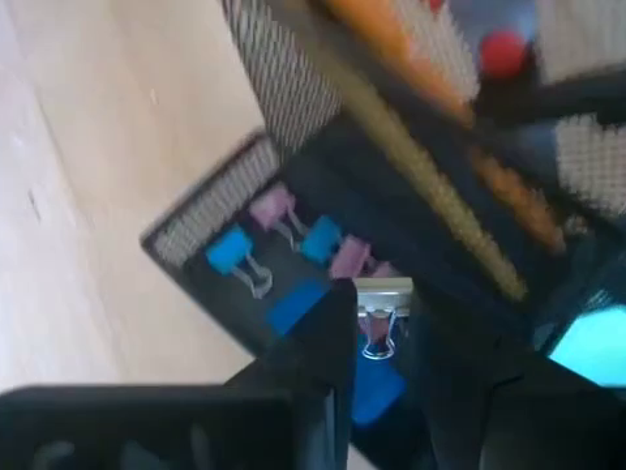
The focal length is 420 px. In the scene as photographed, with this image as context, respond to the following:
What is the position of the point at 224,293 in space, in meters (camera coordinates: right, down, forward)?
(-0.031, 0.020, 0.152)

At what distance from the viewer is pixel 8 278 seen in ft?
0.548

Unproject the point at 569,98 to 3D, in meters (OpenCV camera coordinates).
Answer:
(0.054, -0.029, 0.085)

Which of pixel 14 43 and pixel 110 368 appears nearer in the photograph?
pixel 110 368

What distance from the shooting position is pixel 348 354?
79 millimetres

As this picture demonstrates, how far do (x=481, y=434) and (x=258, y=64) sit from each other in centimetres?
9.1

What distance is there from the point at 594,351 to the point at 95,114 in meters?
0.214

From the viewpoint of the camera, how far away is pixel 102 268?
16.5 centimetres

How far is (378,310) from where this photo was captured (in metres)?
0.101

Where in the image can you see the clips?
(228, 250)

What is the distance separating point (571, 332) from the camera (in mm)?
127

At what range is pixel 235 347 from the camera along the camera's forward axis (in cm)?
15.1

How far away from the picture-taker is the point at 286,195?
161mm

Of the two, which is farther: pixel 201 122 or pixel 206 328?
pixel 201 122

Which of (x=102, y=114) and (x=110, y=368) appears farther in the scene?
(x=102, y=114)

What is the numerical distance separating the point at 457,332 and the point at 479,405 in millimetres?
15

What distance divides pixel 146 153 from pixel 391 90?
13.0 centimetres

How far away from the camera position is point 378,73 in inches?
3.24
